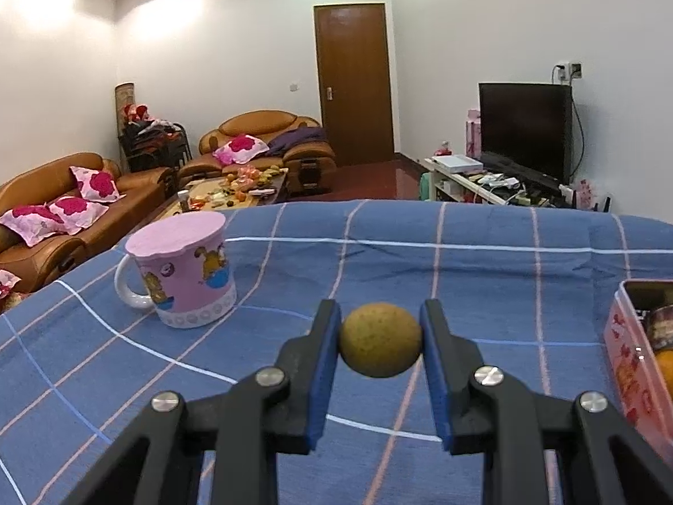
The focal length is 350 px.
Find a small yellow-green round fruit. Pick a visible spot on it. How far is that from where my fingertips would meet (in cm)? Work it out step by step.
Where the fingertips would meet: pixel (377, 313), depth ~ 13.1 cm
Small yellow-green round fruit: pixel (380, 340), depth ~ 10.2 cm
Ahead = object depth - fingertip depth = 10.2 - 13.1 = -2.9 cm
Right of the fingertips ~ 0.1 cm
Down from the fingertips ~ 0.1 cm
Total distance = sqrt(ahead**2 + right**2 + down**2) = sqrt((-2.9)**2 + 0.1**2 + 0.1**2) = 2.9 cm
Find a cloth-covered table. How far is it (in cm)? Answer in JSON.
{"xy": [446, 253], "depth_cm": 30.8}
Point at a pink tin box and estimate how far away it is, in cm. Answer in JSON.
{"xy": [641, 395], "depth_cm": 14.1}
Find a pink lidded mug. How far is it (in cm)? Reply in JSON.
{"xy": [179, 274], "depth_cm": 25.7}
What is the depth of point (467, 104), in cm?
250.3
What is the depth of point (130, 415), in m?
0.168
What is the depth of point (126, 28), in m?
3.118
